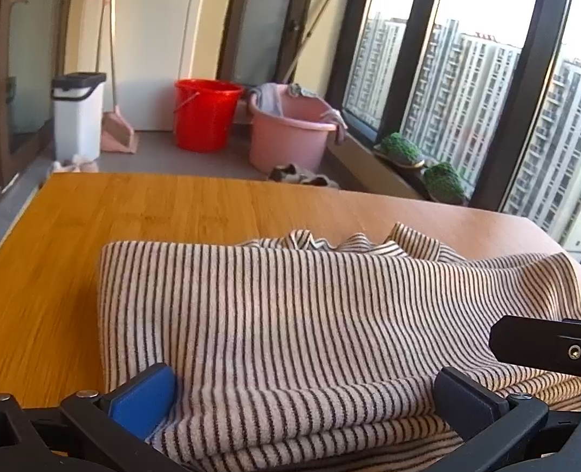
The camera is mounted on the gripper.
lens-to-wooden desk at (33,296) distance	189mm.
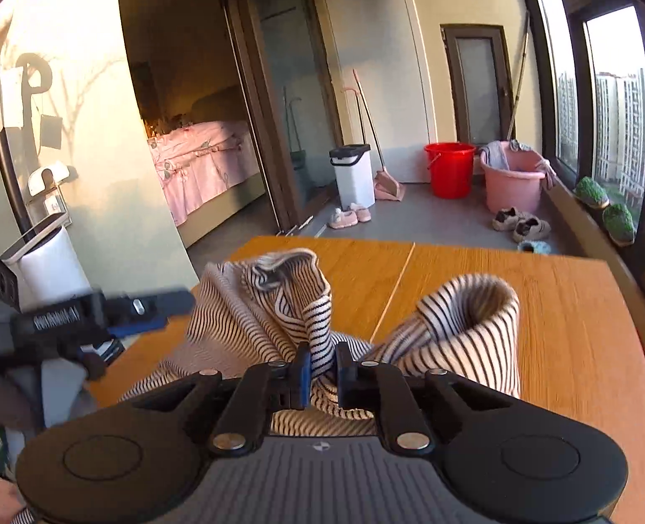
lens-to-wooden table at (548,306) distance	245mm.
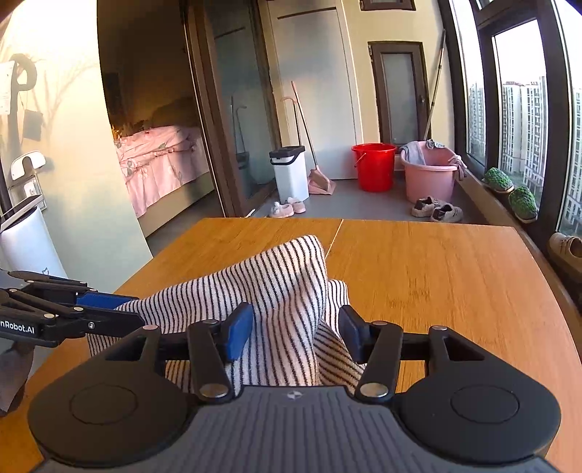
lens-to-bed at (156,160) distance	1589mm.
